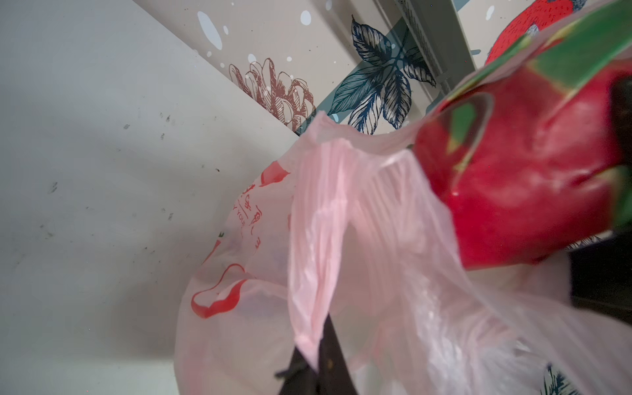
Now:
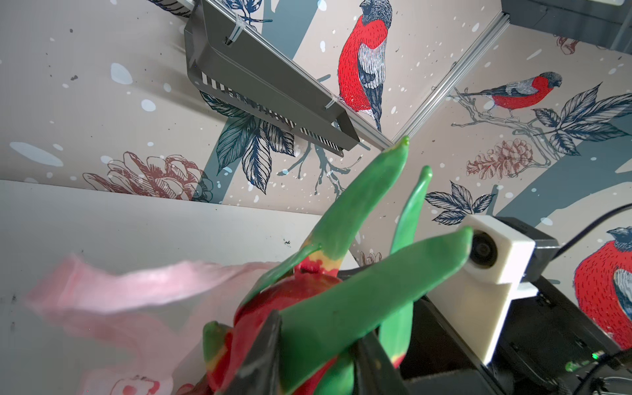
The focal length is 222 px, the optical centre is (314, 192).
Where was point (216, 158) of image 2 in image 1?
[331, 99]
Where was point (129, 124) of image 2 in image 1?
[283, 31]
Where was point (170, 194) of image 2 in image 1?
[280, 118]
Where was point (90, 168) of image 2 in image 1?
[237, 61]
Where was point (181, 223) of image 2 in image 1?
[283, 144]
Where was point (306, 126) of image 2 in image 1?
[454, 78]
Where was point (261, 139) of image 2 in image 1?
[378, 98]
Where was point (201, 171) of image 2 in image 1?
[314, 108]
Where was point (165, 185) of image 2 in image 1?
[281, 107]
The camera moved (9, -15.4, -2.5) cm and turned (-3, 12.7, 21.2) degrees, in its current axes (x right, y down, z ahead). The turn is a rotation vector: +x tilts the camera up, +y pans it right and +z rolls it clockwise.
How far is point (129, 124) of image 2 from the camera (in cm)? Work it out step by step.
Same point in image 1: (283, 31)
Lens distortion: small, but non-square pixels can throw off triangulation
Depth: about 44.6 cm
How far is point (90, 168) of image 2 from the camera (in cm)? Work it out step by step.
Same point in image 1: (237, 61)
Lens distortion: small, but non-square pixels can throw off triangulation
Depth: about 45.6 cm
